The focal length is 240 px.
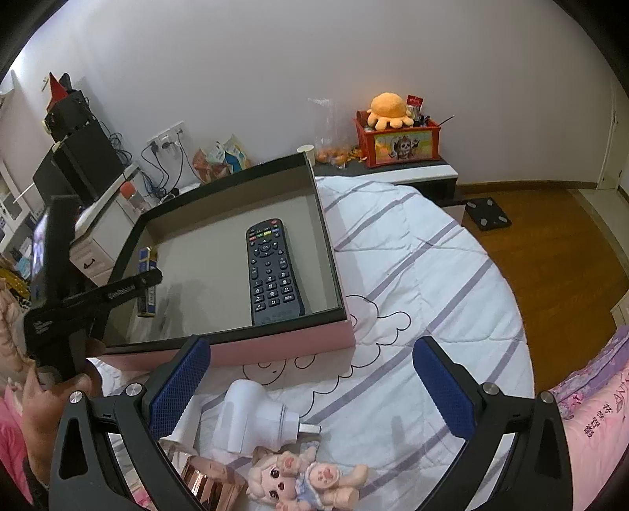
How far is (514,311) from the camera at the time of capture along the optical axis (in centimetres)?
15.9

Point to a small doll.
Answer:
(302,479)

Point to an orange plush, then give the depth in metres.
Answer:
(388, 109), 0.749 metres

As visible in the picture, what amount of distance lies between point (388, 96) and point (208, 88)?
0.761 meters

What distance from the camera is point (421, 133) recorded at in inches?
30.61

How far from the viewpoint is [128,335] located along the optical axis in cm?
24.1

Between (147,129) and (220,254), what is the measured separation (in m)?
1.151

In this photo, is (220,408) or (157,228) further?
(157,228)

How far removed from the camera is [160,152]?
0.975 m

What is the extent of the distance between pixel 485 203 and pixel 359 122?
0.939 metres

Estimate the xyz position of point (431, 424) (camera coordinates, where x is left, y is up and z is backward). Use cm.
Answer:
(-8.5, -10.8, -12.9)

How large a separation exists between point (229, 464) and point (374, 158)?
1015 millimetres

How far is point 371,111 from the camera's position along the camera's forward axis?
32.54 inches

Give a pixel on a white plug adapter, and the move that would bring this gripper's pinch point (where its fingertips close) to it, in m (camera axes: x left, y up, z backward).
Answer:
[256, 421], offset (0.035, -0.058, 0.001)

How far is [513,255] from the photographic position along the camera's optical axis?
93.1 cm

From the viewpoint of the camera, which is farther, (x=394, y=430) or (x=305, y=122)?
(x=305, y=122)

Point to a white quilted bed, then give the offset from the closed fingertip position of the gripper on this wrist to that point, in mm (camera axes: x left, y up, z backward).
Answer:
(432, 275), offset (-111, 31, -72)

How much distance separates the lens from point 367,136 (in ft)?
2.656

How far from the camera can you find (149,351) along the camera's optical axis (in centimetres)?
16.8

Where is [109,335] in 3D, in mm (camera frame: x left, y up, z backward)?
(244, -80, -212)

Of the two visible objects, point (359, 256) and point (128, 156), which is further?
point (128, 156)

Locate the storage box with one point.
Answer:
(332, 251)
